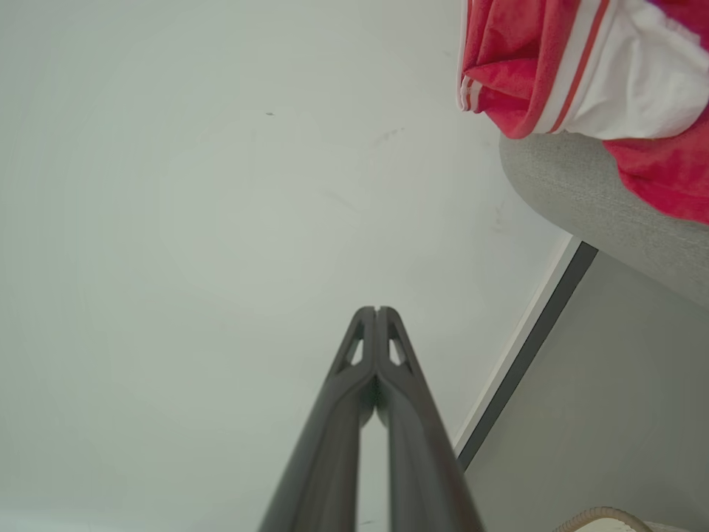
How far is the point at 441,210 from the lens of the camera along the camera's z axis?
22.94 inches

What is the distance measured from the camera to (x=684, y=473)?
1.259 feet

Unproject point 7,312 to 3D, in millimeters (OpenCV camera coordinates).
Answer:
(-592, 79, 619)

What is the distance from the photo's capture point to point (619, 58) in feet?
0.512

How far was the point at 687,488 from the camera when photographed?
0.376 m

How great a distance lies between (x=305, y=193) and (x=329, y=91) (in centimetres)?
14.6

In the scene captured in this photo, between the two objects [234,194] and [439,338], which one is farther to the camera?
[439,338]

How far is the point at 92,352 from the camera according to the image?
2.158 ft

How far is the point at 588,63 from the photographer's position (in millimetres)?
162

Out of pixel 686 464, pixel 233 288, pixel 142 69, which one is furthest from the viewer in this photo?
pixel 233 288

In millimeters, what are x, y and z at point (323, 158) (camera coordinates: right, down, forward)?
(-48, -159, 549)

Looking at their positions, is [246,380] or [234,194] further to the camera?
[246,380]

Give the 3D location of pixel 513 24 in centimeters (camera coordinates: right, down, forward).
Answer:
(8.4, -12.9, 19.1)

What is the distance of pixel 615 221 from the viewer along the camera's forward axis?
0.238 metres

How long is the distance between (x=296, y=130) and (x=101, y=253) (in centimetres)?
36.8

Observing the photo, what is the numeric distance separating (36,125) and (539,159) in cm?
64.3

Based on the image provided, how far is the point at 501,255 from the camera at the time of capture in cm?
61.6

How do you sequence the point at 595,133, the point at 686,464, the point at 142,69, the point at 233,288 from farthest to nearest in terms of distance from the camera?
the point at 233,288, the point at 142,69, the point at 686,464, the point at 595,133

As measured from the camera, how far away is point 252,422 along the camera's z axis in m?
0.732

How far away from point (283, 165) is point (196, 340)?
0.355 m

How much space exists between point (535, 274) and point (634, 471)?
33.9 cm

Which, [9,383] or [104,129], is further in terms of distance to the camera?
[9,383]

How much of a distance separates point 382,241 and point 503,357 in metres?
0.355
